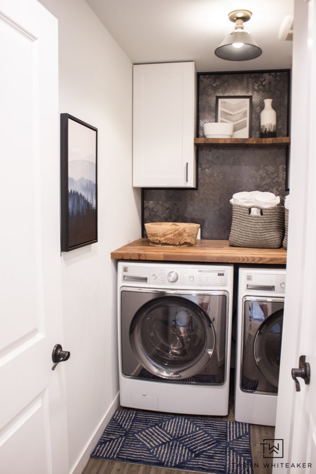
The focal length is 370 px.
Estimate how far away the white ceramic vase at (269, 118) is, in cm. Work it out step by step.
Opposite edges: (268, 98), (268, 138)
Physical span ≈ 29.4 cm
Span in the image = 138 − 98 = 40 px
Distance = focal length × physical span ÷ span in the image = 370 × 29.4 ÷ 40 = 271.9 cm
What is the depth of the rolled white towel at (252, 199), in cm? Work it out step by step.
Opposite edges: (232, 197), (280, 201)
Physical span ≈ 32.7 cm
Span in the image = √((280 − 232)² + (201 − 197)²) = 48 px
Distance = focal length × physical span ÷ span in the image = 370 × 32.7 ÷ 48 = 252.1 cm
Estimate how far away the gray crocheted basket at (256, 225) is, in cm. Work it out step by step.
Opposite edges: (230, 226), (284, 226)
Physical span ≈ 35.9 cm
Span in the image = 284 − 230 = 54 px
Distance = focal length × physical span ÷ span in the image = 370 × 35.9 ÷ 54 = 246.0 cm
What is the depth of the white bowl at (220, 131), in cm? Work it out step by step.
Opposite edges: (203, 129), (233, 129)
Physical span ≈ 22.1 cm
Span in the image = 233 − 203 = 30 px
Distance = focal length × physical span ÷ span in the image = 370 × 22.1 ÷ 30 = 272.6 cm
